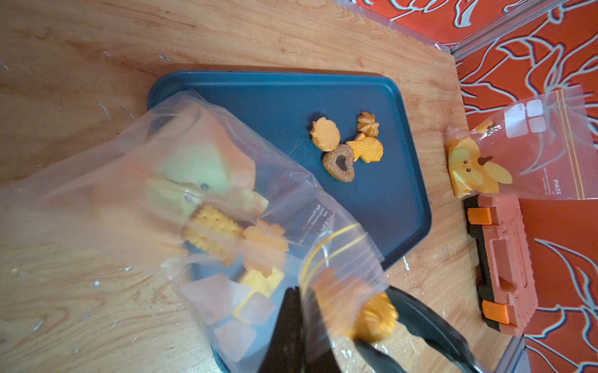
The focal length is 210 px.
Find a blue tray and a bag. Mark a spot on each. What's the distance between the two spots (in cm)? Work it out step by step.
Blue tray: at (277, 101), depth ≈ 25.0 cm
Bag: at (528, 154), depth ≈ 37.7 cm
Offset across the image ≈ 43.9 cm
Depth offset = 37.7 − 25.0 = 12.7 cm
Straight-line distance = √(offset across the image² + depth offset²) = √(43.9² + 12.7²) = 45.7 cm
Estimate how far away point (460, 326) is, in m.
0.406
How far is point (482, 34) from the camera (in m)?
0.564
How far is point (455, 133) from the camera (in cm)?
47.6
